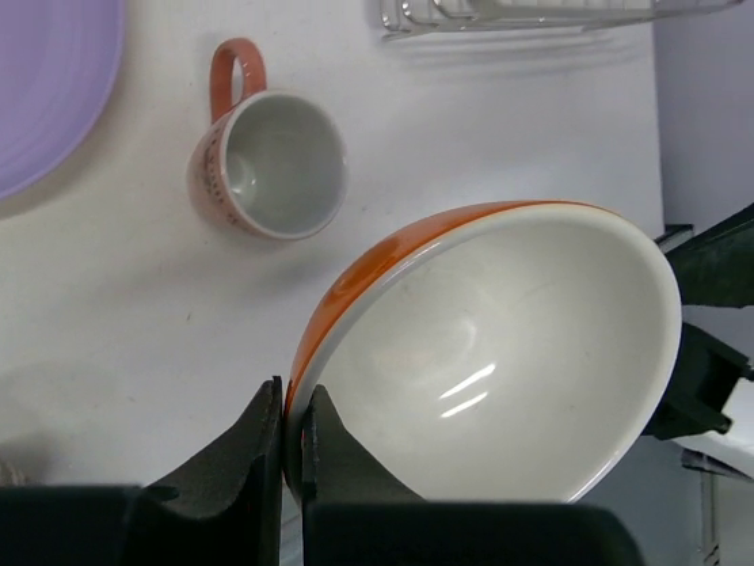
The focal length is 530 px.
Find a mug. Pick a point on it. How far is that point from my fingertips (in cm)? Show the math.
Where the fingertips would meet: at (296, 392), depth ≈ 14.9 cm
Mug: at (267, 173), depth ≈ 31.5 cm
Forward = object depth - fingertip depth = 31.5 - 14.9 = 16.6 cm
Right of the fingertips ≈ -2.4 cm
Down from the fingertips ≈ -11.0 cm
Distance = √(forward² + right² + down²) = √(16.6² + (-2.4)² + (-11.0)²) = 20.1 cm
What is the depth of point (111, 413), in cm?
30.9
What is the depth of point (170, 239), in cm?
31.2
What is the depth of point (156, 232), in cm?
30.8
